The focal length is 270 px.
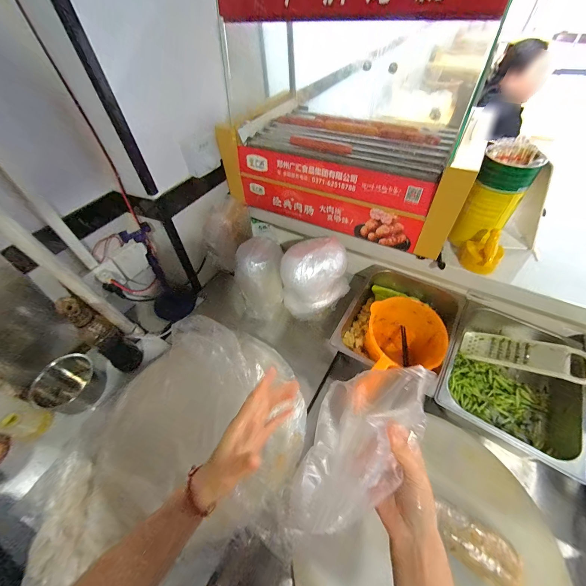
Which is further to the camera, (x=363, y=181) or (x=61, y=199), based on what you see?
(x=61, y=199)

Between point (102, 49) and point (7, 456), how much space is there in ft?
2.807

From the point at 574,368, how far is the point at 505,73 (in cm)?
155.3

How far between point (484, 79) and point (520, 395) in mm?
1610

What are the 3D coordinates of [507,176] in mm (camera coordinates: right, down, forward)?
(413, -225, 521)

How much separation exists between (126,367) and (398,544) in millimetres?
660

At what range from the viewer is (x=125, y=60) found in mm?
520

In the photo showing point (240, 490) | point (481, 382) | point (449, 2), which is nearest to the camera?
point (449, 2)

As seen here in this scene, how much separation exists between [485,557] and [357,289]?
57.1 centimetres

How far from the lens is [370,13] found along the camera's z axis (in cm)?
41.5

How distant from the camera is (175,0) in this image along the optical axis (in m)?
0.571

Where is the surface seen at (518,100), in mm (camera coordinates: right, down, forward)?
(1120, -957, 1345)

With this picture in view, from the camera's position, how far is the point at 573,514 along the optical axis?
1.879ft

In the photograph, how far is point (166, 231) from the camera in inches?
29.37

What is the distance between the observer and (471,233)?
0.602 metres

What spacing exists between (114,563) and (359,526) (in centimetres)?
40.1

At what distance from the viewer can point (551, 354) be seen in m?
0.625

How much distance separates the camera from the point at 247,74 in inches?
30.56

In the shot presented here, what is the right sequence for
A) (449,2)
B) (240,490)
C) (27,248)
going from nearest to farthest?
(449,2) < (240,490) < (27,248)

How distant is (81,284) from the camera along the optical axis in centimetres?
70.5

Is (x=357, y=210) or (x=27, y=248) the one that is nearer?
(x=357, y=210)

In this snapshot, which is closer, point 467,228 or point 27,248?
point 467,228

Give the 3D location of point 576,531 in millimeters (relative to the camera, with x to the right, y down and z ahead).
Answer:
(587, 495, 559)
